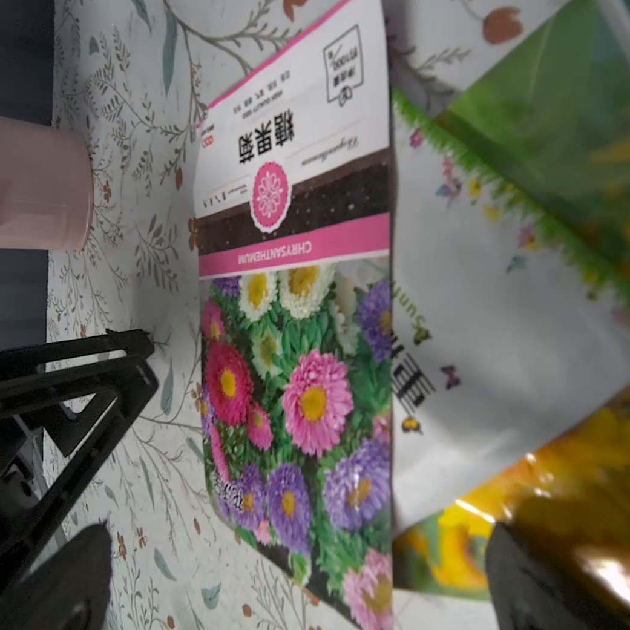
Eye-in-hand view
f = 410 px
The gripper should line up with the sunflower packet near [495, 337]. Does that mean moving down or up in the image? up
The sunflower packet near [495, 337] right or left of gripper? right
